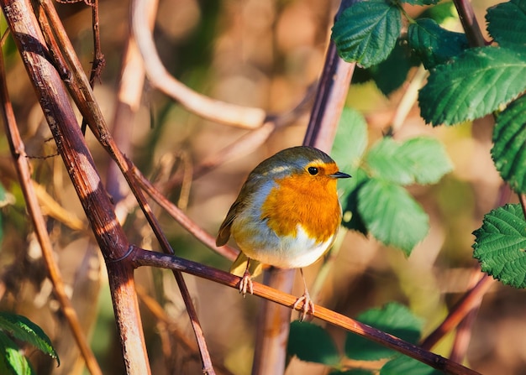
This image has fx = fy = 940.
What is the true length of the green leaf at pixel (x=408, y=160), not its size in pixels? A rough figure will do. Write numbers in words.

six centimetres

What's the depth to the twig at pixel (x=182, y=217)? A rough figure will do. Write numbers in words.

sixty-three centimetres

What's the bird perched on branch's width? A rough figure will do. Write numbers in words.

eight centimetres

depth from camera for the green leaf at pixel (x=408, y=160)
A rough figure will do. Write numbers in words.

seventy-two centimetres

